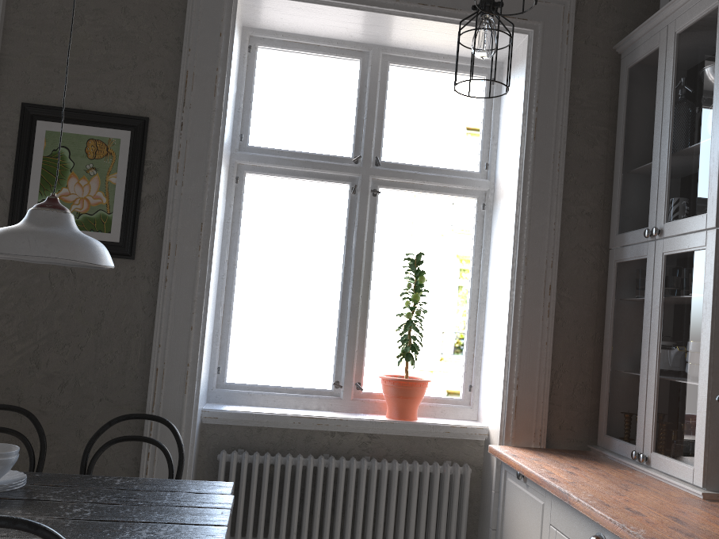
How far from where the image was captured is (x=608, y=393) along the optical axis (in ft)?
10.2

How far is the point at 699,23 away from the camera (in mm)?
2677

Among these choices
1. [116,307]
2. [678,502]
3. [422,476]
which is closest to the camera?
[678,502]

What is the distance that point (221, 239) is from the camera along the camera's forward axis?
341cm

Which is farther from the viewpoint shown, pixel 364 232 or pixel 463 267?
pixel 463 267

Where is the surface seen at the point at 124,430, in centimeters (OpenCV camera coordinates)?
(-99, 68, 298)

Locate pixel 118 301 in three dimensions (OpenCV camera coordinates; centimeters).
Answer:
(-102, 14, 301)

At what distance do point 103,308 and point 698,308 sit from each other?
2363 millimetres

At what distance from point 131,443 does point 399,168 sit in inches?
71.6

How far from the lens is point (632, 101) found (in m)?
3.16

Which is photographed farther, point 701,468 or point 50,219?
point 701,468

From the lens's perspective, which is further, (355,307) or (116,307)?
(355,307)

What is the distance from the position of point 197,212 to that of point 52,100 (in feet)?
2.53

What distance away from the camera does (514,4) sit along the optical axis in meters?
3.28

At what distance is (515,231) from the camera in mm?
3232

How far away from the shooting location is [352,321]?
349 centimetres

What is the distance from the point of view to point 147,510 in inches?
84.5

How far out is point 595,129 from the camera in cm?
332

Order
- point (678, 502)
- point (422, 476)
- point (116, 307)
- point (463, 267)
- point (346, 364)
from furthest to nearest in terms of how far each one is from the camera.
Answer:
point (463, 267), point (346, 364), point (422, 476), point (116, 307), point (678, 502)

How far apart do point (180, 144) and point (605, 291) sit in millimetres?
2040

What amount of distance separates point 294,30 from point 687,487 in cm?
267

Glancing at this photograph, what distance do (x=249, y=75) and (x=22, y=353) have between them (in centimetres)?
167

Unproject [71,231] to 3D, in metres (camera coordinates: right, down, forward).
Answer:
(-0.83, -0.11, 2.04)
